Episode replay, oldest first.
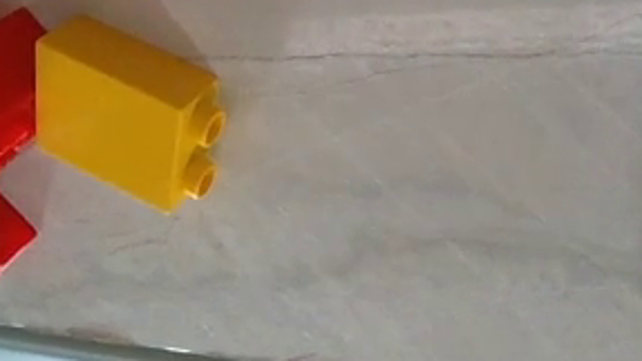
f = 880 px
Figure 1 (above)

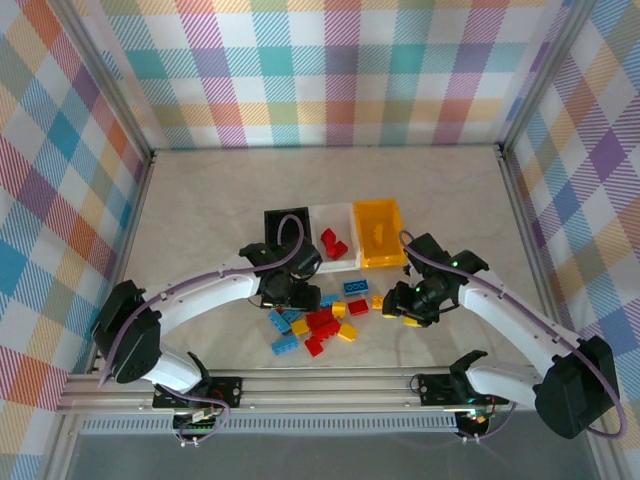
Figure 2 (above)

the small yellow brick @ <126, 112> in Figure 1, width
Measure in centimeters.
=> 4.3
